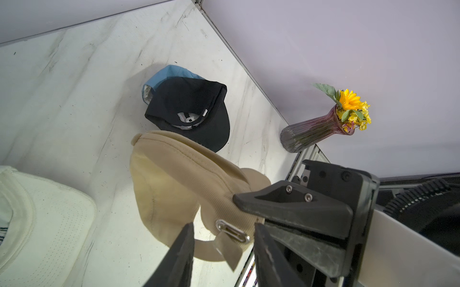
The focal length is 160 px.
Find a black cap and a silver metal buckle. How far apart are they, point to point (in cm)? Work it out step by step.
Black cap: pixel (186, 110), depth ≈ 46.4 cm
Silver metal buckle: pixel (224, 226), depth ≈ 11.1 cm
Difference across the image ≈ 18.1 cm
Depth difference = 46.4 - 11.1 = 35.3 cm
Total distance = sqrt(difference across the image^2 + depth difference^2) = sqrt(18.1^2 + 35.3^2) = 39.7 cm
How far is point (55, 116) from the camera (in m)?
0.329
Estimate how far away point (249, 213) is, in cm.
11.1
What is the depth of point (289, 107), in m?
0.711
